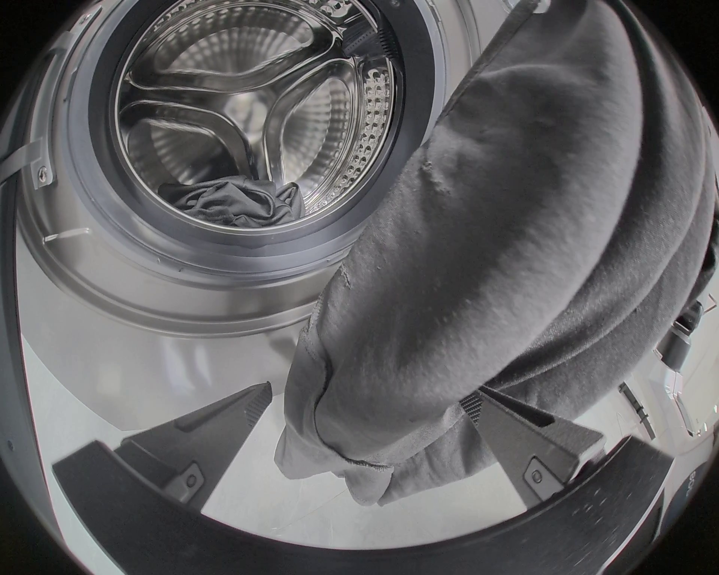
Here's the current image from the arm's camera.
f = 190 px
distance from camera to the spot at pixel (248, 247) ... 198 millimetres
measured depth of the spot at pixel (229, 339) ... 186 millimetres
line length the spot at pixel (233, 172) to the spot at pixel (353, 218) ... 291 millimetres
